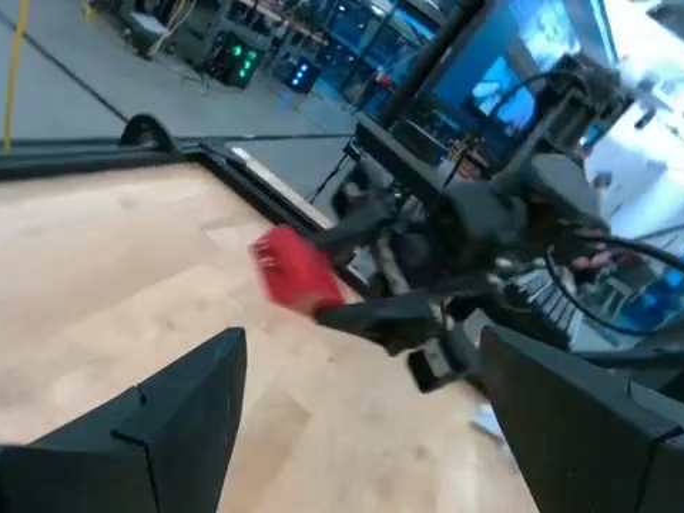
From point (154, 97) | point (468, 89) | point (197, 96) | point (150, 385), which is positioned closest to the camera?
point (150, 385)

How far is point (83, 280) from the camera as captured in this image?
1.210 ft

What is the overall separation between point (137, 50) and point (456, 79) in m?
3.633

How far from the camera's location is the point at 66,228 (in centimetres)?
40.2

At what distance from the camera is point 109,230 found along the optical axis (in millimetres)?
439

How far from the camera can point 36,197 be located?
410 millimetres

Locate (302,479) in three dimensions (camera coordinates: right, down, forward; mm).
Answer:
(-30, 171, 350)

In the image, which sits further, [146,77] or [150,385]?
[146,77]

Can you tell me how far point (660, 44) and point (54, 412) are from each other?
192.48 inches

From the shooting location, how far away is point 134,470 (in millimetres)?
55

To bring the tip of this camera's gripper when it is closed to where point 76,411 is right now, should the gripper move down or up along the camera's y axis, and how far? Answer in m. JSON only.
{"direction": "down", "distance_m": 0.077}

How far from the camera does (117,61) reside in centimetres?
332.1

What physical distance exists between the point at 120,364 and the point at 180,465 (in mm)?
298

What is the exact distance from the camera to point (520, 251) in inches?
14.29

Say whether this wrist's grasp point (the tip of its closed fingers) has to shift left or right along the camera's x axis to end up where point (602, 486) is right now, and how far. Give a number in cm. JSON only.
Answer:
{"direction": "right", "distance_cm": 3.4}

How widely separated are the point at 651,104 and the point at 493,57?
3.880 metres

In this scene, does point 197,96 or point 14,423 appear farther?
point 197,96

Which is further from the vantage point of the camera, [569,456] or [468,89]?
[468,89]

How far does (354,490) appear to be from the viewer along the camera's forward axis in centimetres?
37.4

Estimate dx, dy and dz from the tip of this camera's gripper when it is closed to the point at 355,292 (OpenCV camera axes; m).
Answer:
(0.015, 0.034, 0.586)

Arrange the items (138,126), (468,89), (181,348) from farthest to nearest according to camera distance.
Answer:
1. (468,89)
2. (138,126)
3. (181,348)

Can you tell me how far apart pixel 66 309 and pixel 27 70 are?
108.45 inches

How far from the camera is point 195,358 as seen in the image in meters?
0.086

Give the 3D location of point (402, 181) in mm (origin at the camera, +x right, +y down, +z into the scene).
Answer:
(139, -173, 1083)

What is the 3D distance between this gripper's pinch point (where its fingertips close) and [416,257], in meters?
0.243

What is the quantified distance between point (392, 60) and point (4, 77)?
3879mm

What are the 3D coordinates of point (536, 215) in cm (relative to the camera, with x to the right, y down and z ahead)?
(14.4, -3.0, 35.1)
